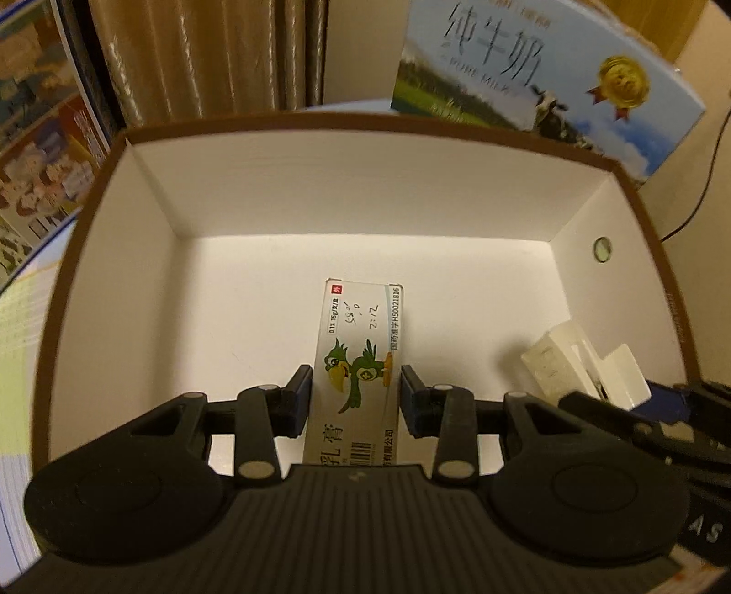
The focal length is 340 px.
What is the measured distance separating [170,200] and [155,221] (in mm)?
18

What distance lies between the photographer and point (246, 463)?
62mm

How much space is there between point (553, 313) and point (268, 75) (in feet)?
3.81

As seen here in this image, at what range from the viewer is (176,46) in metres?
0.78

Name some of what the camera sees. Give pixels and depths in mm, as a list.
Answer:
- white-lined storage box [151,215]: 198 mm
- open brown-rimmed box [366,133]: 174 mm
- medicine carton [361,347]: 152 mm

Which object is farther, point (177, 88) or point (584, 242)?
point (177, 88)

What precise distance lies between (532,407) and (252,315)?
192 millimetres

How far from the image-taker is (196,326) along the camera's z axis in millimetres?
223

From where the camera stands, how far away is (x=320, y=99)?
3.791 ft

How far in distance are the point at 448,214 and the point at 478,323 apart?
0.09 meters

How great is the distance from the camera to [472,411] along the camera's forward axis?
0.278 ft

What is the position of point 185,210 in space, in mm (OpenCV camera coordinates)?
(-125, -58, 221)

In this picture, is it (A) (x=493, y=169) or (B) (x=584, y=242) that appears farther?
(B) (x=584, y=242)

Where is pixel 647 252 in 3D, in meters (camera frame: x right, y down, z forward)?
(0.197, -0.026, 0.168)

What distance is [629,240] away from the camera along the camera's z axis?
185mm

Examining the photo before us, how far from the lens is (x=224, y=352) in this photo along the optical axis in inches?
8.60

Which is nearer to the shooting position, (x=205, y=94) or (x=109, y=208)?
(x=109, y=208)

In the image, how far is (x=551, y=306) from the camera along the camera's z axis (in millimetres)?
259
